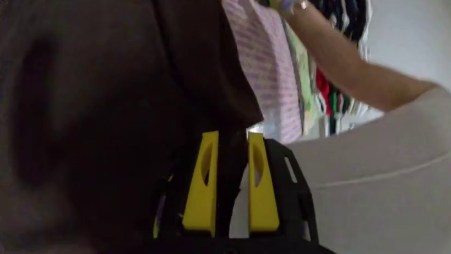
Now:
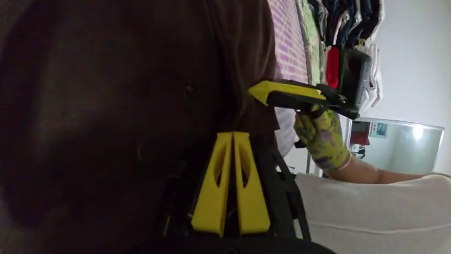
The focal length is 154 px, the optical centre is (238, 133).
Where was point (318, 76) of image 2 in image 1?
[308, 84]
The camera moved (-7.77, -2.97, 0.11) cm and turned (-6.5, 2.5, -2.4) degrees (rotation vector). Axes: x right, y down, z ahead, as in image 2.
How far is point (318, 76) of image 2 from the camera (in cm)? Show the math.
Same point in image 1: (308, 84)
Lens distortion: too large to triangulate
Depth by eye ≈ 74.3 cm
